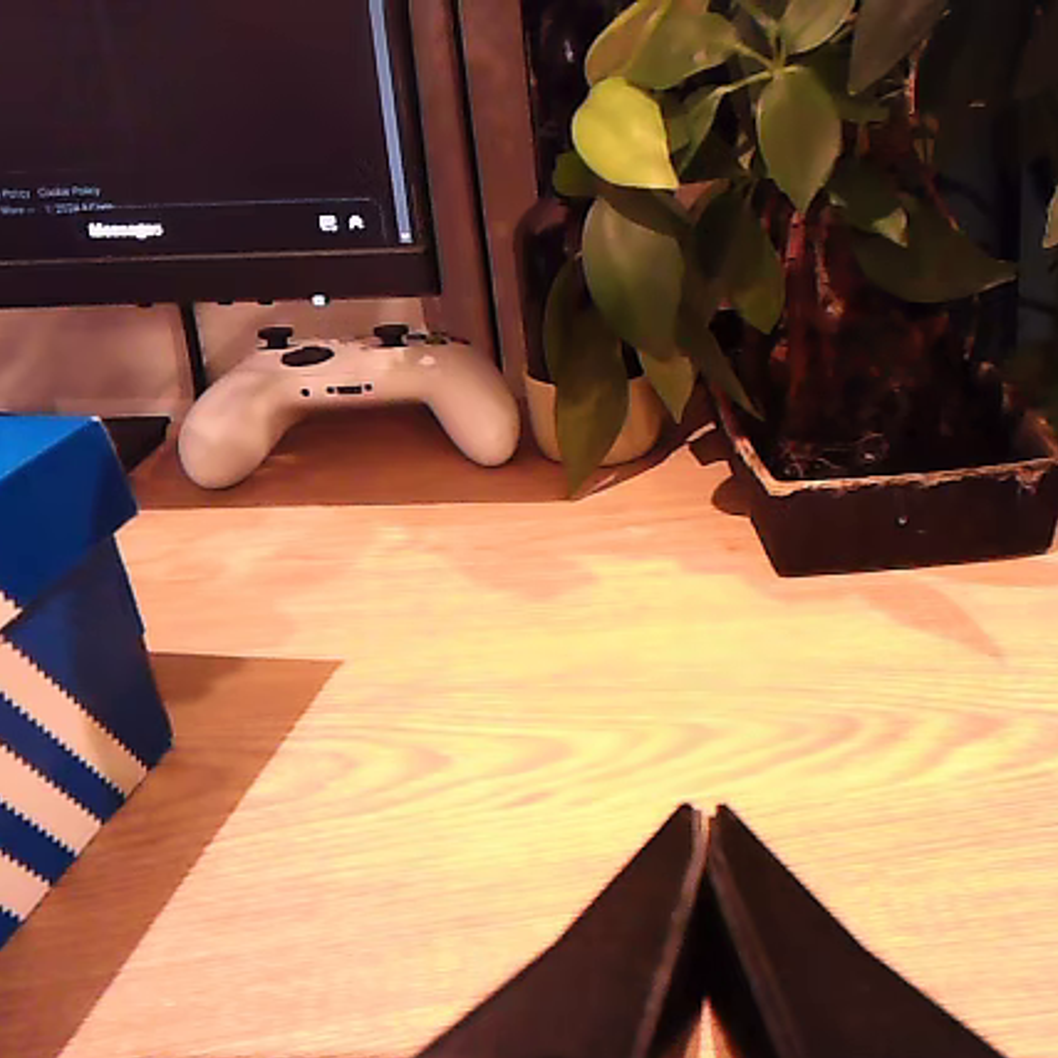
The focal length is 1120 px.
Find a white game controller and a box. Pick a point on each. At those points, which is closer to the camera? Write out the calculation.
White game controller: at (283, 382), depth ≈ 54.9 cm
Box: at (23, 719), depth ≈ 29.9 cm
Depths: 29.9 < 54.9
Closer: box
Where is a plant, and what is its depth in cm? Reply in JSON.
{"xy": [766, 147], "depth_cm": 35.9}
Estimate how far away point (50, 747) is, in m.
0.311
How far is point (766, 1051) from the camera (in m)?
0.088
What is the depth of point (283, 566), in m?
0.474
